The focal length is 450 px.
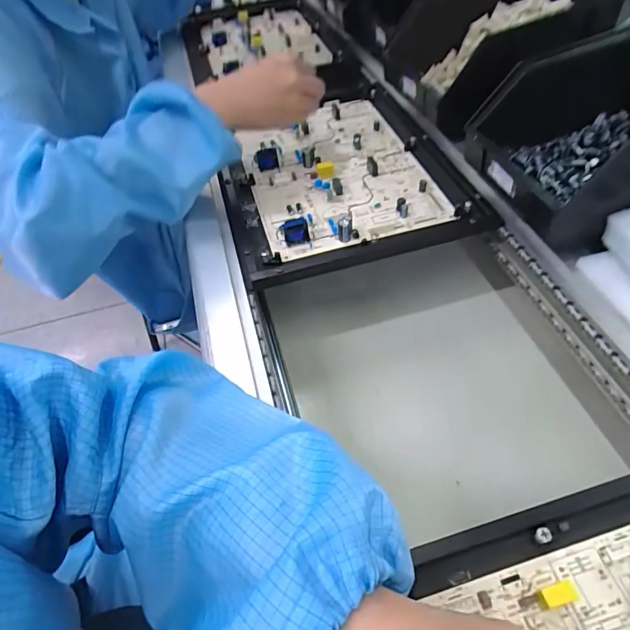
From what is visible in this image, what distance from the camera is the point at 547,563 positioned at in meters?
0.27

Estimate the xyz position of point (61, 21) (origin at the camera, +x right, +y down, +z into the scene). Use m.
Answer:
(-0.282, -0.326, 0.495)

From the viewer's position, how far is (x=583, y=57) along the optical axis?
1.319ft

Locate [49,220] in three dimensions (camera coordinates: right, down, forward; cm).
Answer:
(-24.3, -8.7, 40.9)

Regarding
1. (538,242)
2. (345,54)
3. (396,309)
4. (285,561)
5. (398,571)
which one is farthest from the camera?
(345,54)

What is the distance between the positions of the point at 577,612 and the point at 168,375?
29.2 cm

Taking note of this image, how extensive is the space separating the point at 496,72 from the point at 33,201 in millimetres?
475

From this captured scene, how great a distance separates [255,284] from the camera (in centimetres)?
42.6

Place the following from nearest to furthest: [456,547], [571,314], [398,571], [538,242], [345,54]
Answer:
1. [398,571]
2. [456,547]
3. [571,314]
4. [538,242]
5. [345,54]

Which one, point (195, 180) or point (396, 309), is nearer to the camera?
point (195, 180)

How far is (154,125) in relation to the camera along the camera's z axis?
42.6 cm

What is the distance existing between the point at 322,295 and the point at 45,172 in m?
0.30

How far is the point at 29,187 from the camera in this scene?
40.3 centimetres

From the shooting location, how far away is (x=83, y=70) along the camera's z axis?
0.57 meters

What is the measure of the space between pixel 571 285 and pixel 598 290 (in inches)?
0.88

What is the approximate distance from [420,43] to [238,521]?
570 mm

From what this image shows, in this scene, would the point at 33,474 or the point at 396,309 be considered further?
the point at 396,309

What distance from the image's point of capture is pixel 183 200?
0.46 m

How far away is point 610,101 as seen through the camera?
0.45m

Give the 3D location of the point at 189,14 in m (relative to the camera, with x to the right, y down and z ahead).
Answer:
(-0.239, -0.572, 0.849)

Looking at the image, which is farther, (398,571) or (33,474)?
(33,474)

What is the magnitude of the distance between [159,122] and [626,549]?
48.9 centimetres

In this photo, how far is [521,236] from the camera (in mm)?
442
